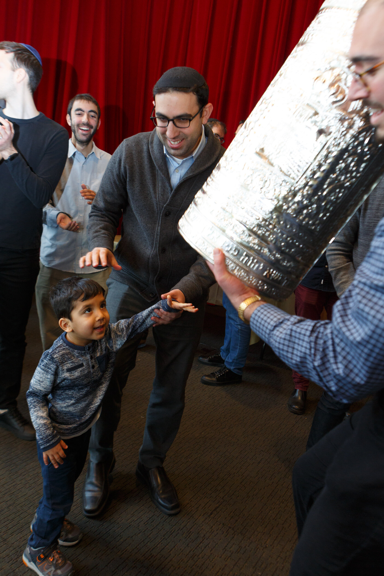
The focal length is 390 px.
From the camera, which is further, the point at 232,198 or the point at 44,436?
the point at 44,436

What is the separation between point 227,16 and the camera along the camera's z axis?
11.5 feet

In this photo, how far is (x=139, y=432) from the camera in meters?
1.94

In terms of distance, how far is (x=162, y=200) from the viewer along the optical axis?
134 cm

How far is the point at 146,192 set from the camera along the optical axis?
137 centimetres

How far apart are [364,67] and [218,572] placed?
1.47 m

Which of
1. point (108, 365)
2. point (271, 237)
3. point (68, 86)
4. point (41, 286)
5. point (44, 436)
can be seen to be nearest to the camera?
point (271, 237)

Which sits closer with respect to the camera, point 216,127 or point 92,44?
point 216,127

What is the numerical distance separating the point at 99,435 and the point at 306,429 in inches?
49.1

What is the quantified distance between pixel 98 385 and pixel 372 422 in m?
0.85

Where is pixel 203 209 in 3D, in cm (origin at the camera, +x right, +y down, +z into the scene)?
(2, -15, 75)

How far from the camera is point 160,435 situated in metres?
1.54

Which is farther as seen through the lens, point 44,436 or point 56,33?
point 56,33

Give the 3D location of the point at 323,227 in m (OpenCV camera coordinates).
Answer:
(0.23, -0.11, 0.70)

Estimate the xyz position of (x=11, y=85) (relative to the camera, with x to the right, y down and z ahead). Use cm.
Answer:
(-71, -79, 153)

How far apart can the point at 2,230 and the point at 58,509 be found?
105 centimetres

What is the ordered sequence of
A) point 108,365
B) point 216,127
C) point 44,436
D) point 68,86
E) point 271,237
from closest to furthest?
point 271,237
point 44,436
point 108,365
point 216,127
point 68,86

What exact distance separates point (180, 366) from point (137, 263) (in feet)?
1.36

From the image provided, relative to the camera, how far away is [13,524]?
1.35 meters

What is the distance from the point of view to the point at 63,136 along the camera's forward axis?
5.44 feet

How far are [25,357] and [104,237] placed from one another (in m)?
1.51

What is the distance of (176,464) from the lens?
5.85 ft

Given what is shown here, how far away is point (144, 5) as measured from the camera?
3.71m
